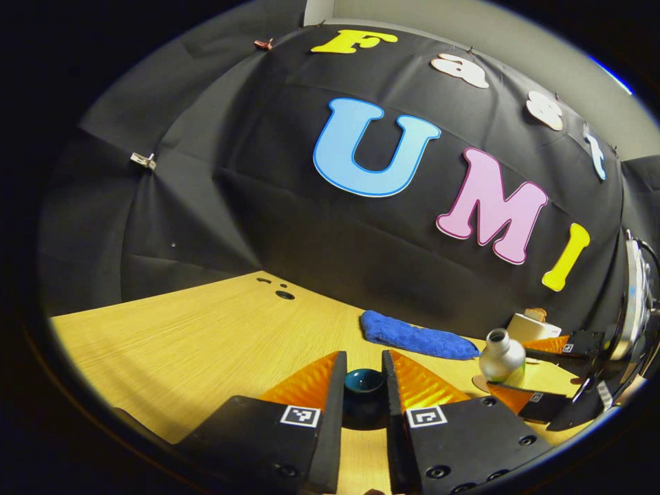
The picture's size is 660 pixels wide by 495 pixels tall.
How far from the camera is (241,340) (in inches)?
11.50

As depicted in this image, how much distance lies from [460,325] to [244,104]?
1.10 metres

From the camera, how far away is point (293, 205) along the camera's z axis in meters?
0.63

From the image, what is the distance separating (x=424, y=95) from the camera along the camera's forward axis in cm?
50.8

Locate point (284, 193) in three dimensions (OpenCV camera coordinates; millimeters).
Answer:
(-135, -178, 618)

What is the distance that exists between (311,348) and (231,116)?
763 millimetres

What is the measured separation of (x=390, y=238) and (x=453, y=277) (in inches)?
9.35

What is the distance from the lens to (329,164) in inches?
22.61

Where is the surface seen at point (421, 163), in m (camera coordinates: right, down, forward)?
(0.252, -0.276, 0.547)

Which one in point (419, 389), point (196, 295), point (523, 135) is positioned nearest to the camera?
point (419, 389)

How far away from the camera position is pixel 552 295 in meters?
0.48

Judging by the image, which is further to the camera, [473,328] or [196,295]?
[473,328]

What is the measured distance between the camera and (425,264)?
1.935 feet

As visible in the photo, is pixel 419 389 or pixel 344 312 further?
pixel 344 312

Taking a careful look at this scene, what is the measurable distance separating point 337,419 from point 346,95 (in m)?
0.78

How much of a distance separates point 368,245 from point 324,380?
537 mm

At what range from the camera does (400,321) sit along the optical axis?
22.55 inches

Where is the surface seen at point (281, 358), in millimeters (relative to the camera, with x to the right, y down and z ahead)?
(-78, 183, 283)

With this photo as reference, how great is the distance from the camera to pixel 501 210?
0.51 metres

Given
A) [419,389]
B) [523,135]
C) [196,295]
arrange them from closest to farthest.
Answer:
[419,389] < [196,295] < [523,135]

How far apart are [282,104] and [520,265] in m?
0.98

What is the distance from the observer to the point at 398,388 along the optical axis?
83mm
